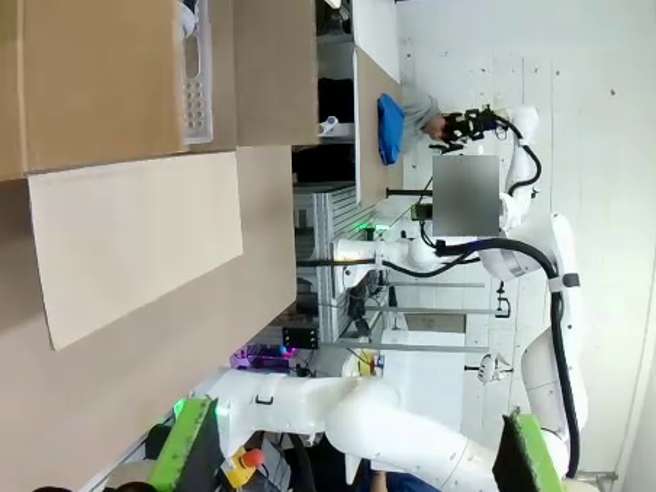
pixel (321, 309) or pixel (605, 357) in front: pixel (321, 309)
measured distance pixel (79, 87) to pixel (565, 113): 126.3 inches
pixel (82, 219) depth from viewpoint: 15.2 inches
